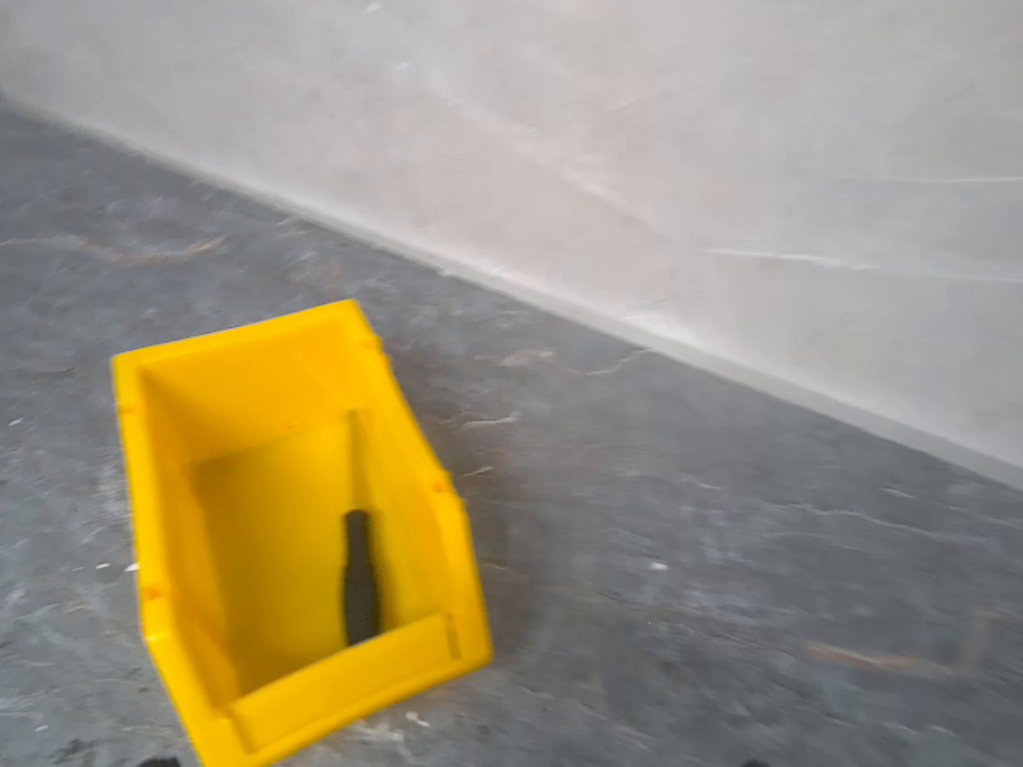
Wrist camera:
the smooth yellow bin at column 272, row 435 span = 0.175 m
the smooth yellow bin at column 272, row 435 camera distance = 0.327 m
